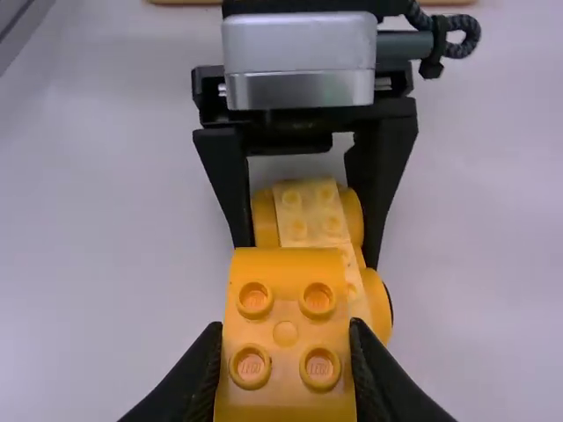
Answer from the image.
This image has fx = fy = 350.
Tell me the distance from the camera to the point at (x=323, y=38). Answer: 9.3 cm
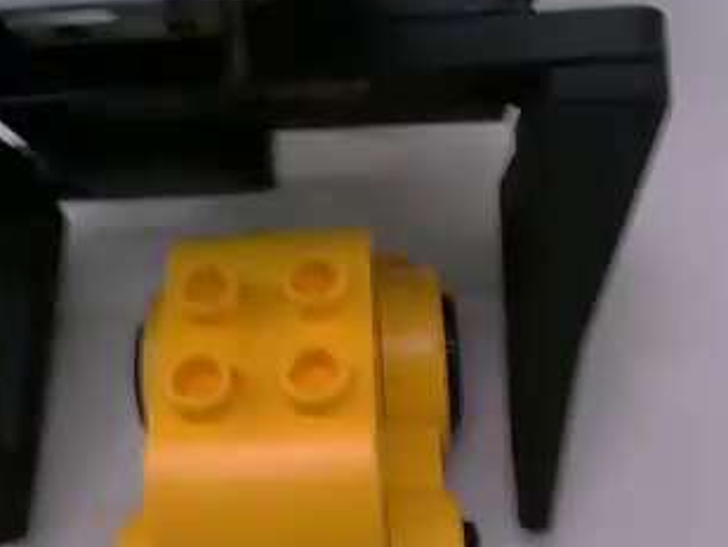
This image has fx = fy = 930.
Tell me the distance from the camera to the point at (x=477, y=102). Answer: 17.0 cm
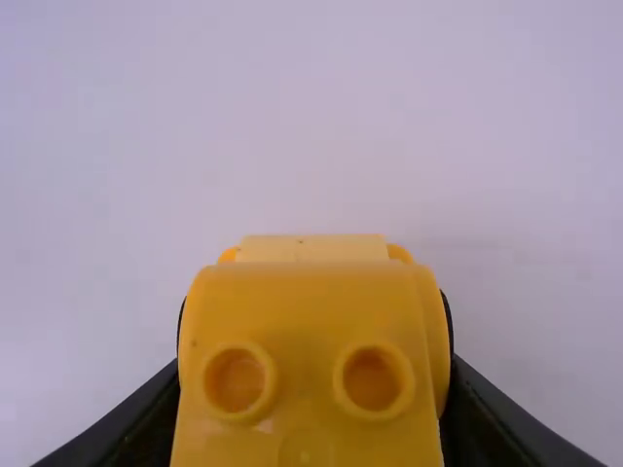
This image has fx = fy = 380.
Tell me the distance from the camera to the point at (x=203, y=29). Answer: 17.5 cm
